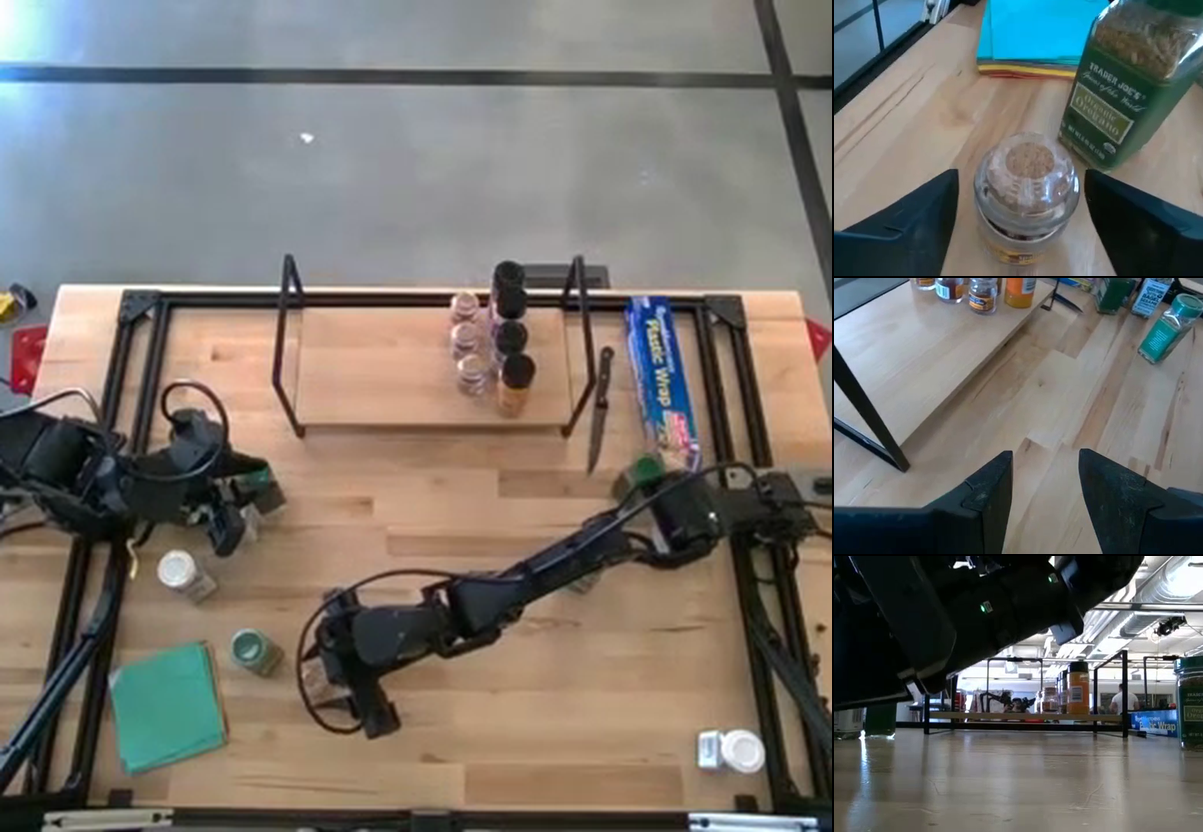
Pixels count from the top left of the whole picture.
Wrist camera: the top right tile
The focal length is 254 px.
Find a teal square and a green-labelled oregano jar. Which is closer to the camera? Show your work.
Teal square: pixel (1045, 30), depth ≈ 22.9 cm
Green-labelled oregano jar: pixel (1120, 97), depth ≈ 11.5 cm
Comparison: 11.5 < 22.9
Answer: green-labelled oregano jar
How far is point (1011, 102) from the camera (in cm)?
19.2
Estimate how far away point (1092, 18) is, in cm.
24.3
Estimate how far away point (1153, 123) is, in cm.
12.5
